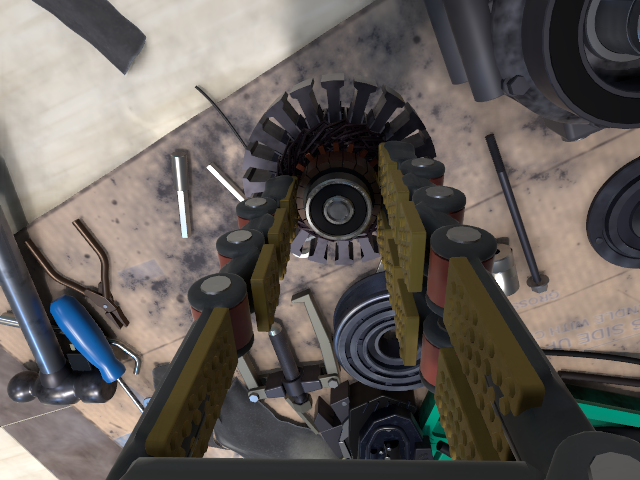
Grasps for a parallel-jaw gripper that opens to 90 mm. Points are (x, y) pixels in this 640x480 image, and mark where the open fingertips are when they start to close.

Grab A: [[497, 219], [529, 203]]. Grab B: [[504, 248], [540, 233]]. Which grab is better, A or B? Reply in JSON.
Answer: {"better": "A", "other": "blocked"}

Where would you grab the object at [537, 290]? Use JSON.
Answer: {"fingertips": [[497, 222], [531, 208]]}

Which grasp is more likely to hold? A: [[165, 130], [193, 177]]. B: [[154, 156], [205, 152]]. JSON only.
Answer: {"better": "B", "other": "finger_hits_object"}

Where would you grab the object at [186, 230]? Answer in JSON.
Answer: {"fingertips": [[156, 191], [214, 184]]}

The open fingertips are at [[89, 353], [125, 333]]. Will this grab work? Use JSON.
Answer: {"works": true}

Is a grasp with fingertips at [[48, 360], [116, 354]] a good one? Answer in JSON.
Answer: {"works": false, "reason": "finger_hits_object"}

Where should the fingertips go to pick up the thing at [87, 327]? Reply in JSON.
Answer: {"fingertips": [[77, 353], [147, 350]]}

